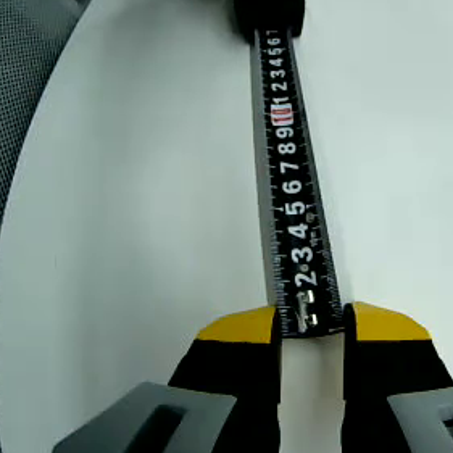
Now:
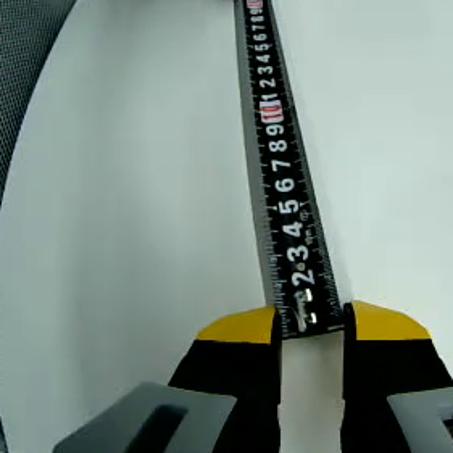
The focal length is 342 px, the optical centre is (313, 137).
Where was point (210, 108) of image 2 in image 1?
[221, 192]
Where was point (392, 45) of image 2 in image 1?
[432, 116]
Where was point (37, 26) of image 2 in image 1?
[33, 56]
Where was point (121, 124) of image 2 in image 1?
[120, 200]
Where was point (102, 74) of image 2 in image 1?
[98, 130]
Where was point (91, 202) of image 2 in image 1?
[89, 290]
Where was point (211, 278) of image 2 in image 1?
hidden
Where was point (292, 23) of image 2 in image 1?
[317, 81]
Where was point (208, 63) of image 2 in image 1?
[219, 130]
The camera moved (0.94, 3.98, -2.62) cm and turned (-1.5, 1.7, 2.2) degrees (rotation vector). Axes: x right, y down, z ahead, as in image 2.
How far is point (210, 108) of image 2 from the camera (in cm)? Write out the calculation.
Match in image 1: (221, 192)
Lens distortion: small
Corrected for the turn = (221, 192) rotated by (1.5, -1.7, -2.2) degrees = (212, 187)
Disparity in y = 187 - 108 = 79 px
Pixels from centre = 187 - 137 = 50 px
Depth = (focal length · move down - pixels from centre · move ahead) / disparity = (342 · 3.98 - 50 · (-2.62)) / 79 = (1361.16 - (-131)) / 79 = 1492.16 / 79 = 18.9 cm
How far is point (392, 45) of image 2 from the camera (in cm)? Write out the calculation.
Match in image 1: (432, 116)
Lens distortion: too large to triangulate
Estimated depth ≈ 20.9 cm
